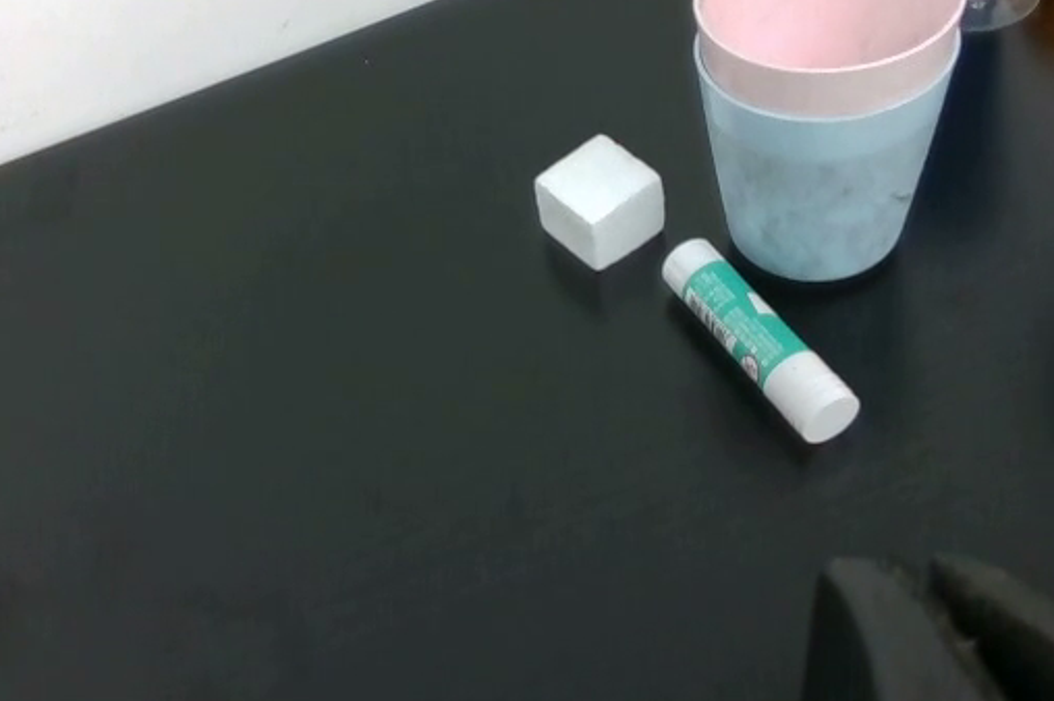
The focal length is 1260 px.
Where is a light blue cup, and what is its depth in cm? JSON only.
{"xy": [814, 187], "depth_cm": 41.0}
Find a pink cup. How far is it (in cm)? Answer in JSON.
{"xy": [828, 15], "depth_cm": 42.5}
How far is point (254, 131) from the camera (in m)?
0.579
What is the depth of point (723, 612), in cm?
37.5
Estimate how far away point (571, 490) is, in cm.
41.4
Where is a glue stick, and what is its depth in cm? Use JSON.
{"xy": [795, 380], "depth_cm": 40.4}
